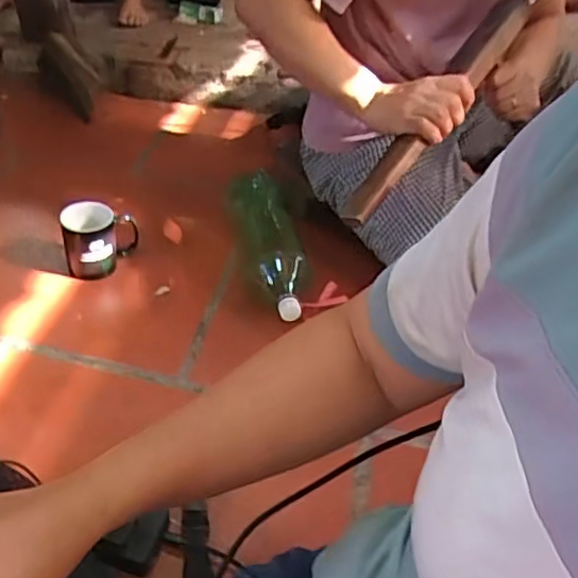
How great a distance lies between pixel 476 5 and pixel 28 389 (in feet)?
2.46

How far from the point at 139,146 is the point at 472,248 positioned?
1.21 meters

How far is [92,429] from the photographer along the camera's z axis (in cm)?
73.1

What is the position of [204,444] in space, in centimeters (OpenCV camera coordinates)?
(-4.8, 8.9, 34.6)

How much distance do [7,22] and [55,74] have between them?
0.26 meters

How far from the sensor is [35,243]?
105.4cm

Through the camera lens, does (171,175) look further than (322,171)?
Yes

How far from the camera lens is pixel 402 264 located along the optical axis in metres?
0.36

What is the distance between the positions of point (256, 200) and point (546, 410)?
32.80 inches

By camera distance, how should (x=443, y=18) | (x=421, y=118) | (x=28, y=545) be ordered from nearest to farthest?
1. (x=28, y=545)
2. (x=421, y=118)
3. (x=443, y=18)

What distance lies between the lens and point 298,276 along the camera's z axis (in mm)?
940

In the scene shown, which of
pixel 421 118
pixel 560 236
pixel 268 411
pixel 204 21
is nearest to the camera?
pixel 560 236

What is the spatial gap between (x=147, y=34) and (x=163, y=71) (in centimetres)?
14.3

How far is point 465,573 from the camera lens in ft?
0.79

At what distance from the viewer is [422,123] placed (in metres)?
0.78

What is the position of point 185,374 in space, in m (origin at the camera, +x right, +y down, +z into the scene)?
(-0.142, 0.117, 0.835)

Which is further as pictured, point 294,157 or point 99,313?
point 294,157

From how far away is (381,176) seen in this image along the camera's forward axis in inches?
31.11

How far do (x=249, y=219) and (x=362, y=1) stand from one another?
1.121 ft

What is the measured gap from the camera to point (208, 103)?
4.778 feet

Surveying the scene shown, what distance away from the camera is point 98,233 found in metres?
0.92

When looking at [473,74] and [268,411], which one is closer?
[268,411]

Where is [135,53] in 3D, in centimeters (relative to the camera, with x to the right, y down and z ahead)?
(-35.9, -53.9, 146.0)
